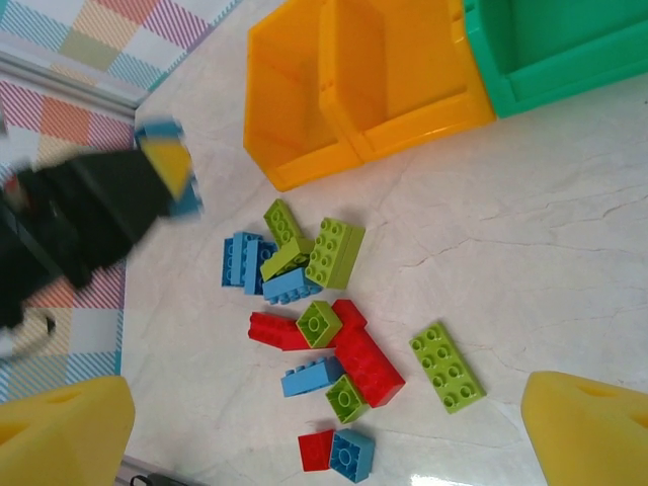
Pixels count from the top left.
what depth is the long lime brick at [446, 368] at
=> 0.309 m.
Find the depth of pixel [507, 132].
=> 0.308 m.
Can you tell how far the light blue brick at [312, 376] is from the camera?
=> 0.373 m.
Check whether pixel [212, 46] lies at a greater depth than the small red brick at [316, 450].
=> Yes.
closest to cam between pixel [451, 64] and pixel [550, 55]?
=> Pixel [550, 55].
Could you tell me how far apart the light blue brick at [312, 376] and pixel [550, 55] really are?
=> 0.327 m.
